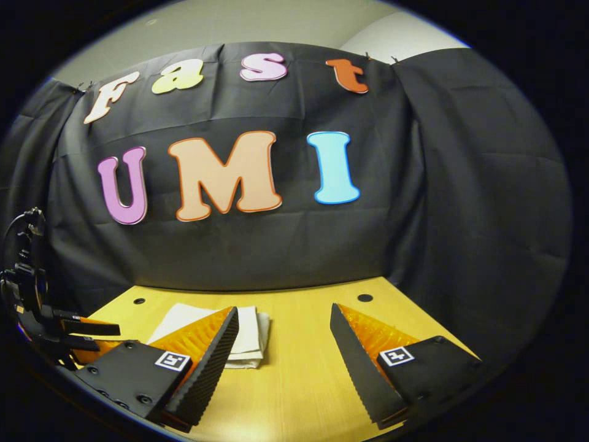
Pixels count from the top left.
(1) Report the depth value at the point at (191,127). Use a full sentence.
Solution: The range from the camera to the point at (191,127) is 56.0 cm.
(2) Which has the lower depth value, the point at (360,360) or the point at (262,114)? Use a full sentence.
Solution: Looking at the point at (360,360) and the point at (262,114), the camera sits closer to the point at (360,360).
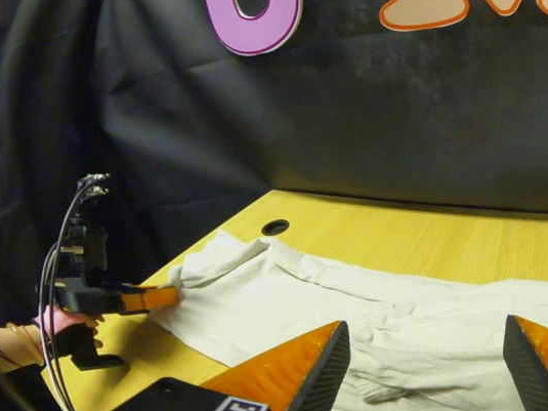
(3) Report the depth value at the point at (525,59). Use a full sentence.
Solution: The range from the camera to the point at (525,59) is 28.2 cm.
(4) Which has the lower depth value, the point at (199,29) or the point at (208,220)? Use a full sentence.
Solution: Looking at the point at (199,29) and the point at (208,220), the camera sits closer to the point at (199,29).
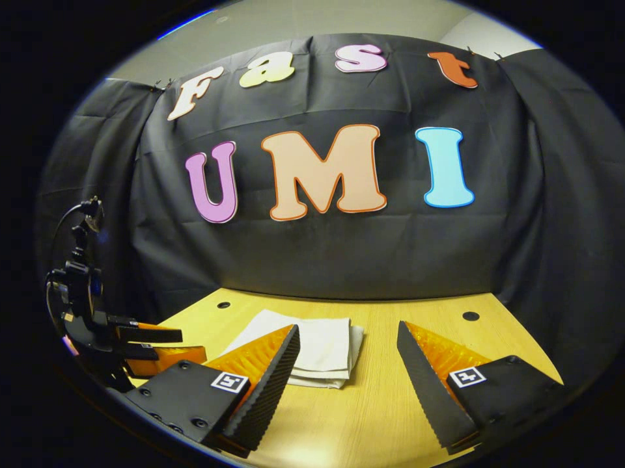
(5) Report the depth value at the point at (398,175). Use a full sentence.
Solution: The range from the camera to the point at (398,175) is 56.0 cm.
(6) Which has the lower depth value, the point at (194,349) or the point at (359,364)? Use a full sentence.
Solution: Looking at the point at (194,349) and the point at (359,364), the camera sits closer to the point at (194,349).
